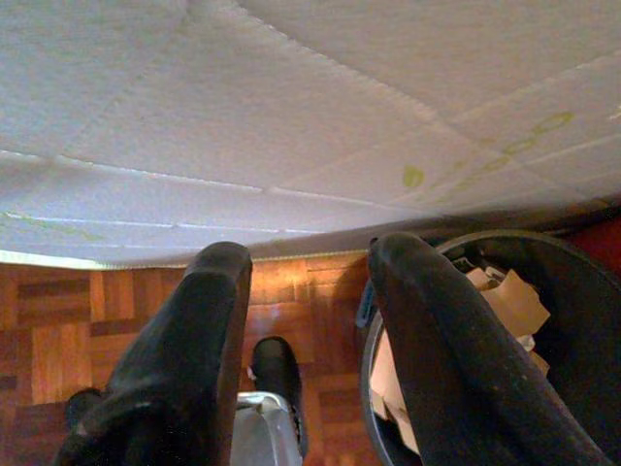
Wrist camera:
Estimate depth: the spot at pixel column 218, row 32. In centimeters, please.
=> 10.4 cm
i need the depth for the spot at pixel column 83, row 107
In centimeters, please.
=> 13.1 cm
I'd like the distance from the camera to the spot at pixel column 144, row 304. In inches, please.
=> 25.3 in
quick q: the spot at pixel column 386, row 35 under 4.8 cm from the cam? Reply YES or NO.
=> NO
